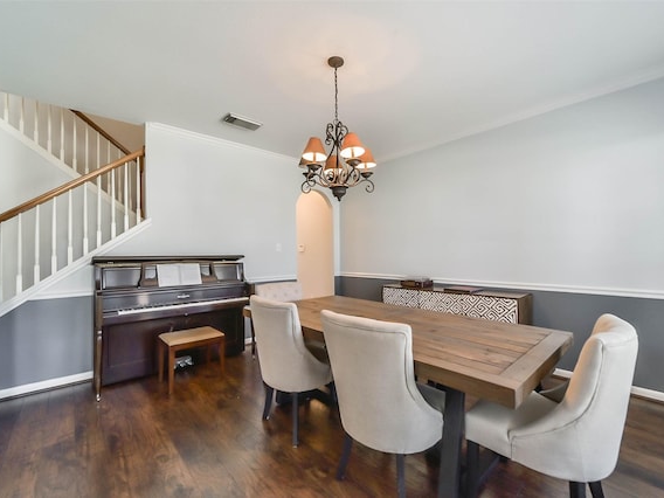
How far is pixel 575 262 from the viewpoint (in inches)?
112

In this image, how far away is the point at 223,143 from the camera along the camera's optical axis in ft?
12.9

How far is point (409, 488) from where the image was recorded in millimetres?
1588

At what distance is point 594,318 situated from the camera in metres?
2.74

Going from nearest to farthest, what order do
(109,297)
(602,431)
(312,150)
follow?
(602,431) → (312,150) → (109,297)

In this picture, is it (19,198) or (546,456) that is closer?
(546,456)

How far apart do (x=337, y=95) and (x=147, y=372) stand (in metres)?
3.14

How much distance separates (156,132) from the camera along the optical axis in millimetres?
3462

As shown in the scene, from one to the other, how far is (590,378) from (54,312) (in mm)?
3894

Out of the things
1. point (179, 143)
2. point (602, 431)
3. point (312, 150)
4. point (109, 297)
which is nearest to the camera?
point (602, 431)

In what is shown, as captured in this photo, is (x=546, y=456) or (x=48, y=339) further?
(x=48, y=339)

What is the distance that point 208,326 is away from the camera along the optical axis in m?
3.29

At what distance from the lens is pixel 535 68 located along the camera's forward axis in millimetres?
2372

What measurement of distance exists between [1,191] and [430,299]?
453 cm

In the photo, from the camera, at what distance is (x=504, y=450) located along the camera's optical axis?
127cm

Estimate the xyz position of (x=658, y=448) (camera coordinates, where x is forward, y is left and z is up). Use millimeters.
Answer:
(1852, -1994, -1216)

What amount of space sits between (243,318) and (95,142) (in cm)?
289

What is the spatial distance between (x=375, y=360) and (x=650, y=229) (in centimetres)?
272

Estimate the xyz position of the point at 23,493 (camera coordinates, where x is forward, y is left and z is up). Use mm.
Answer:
(1606, 1553, -1235)

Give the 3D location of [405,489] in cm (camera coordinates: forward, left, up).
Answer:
(146, -35, -113)

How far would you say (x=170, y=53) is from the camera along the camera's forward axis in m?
2.22

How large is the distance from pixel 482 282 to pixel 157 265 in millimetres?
3448

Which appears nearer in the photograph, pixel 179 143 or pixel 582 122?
pixel 582 122
